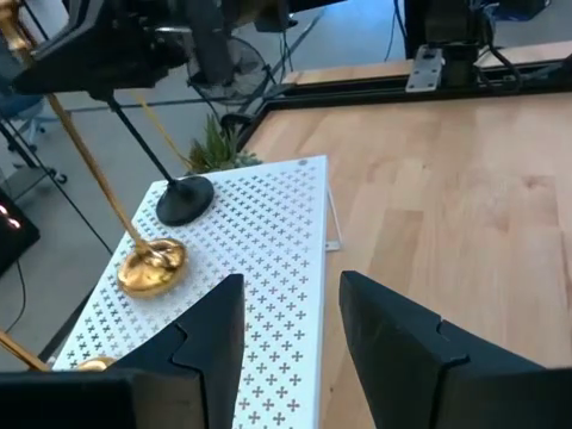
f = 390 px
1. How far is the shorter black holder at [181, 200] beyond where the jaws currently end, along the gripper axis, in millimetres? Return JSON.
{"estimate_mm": 297}
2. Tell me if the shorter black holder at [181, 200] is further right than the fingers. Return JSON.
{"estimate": false}
